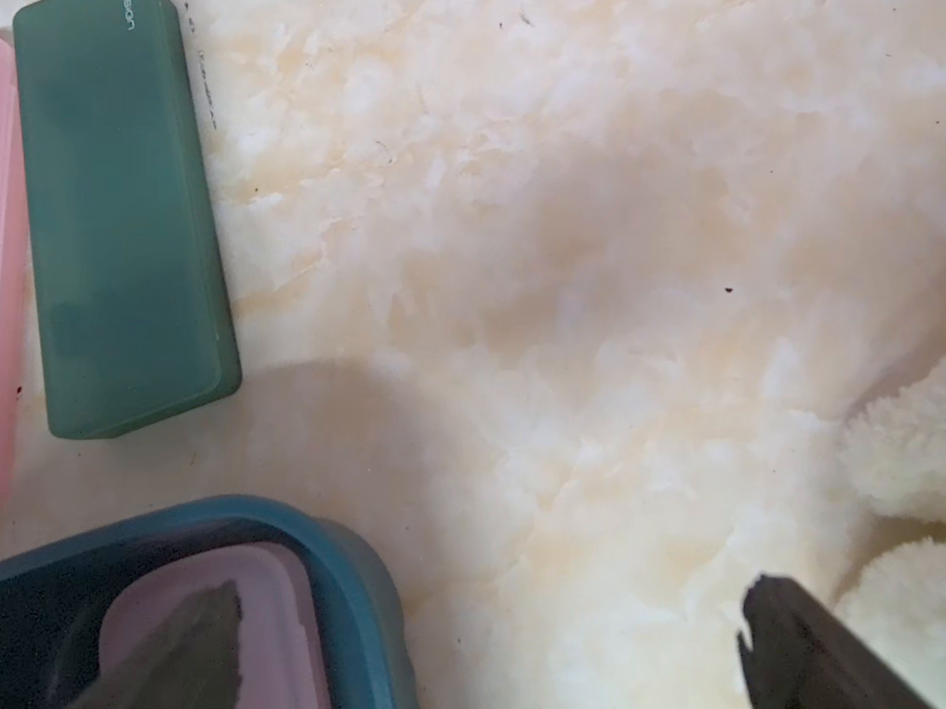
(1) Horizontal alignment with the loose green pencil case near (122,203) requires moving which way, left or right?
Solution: I'm going with left.
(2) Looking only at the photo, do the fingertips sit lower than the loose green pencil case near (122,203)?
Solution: Yes.
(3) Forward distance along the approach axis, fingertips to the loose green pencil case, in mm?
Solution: Roughly 199 mm.
